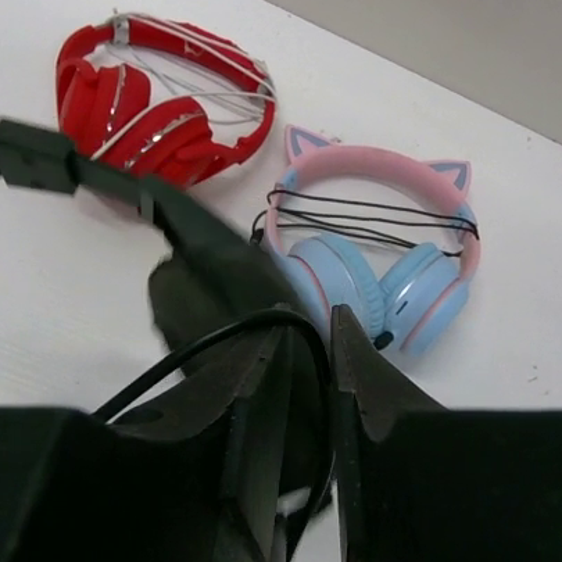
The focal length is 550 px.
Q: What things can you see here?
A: I can see red headphones with a white cord, pink and blue cat-ear headphones with a black cord, a dark blurry object, a black cable and black gripper parts on or above a white surface.
Q: Relative to my fingertips, how far to the side is the point at (210, 285) in cm? Roughly is fine. Tell me briefly.
A: Looks like 3 centimeters to the left.
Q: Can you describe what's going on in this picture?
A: A camera looks down on a white surface where a red pair of headphones and a pink and blue pair with cat ears are lying. A dark, blurry object stretches in from the left, partly covering the view. The black parts of a gripper and a curved black cable fill the bottom of the photo.
Q: the depth at the point at (210, 285) in cm? Roughly is fine. Tell me briefly.
A: About 18 centimeters.
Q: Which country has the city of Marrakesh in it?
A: Marrakesh is in Morocco.
